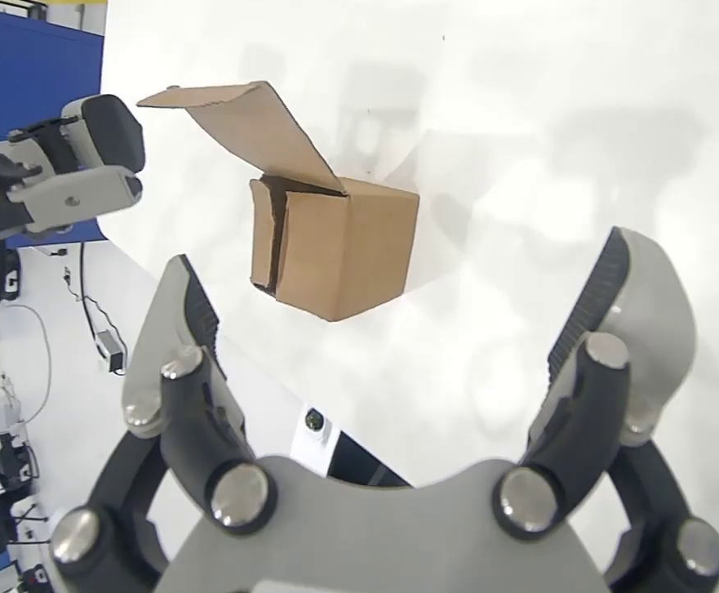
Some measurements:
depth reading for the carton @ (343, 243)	23 cm
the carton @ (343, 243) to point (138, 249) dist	45 cm
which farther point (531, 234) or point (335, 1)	point (335, 1)
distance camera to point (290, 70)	33 cm
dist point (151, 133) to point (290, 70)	27 cm
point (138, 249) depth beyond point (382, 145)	27 cm
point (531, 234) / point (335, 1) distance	25 cm
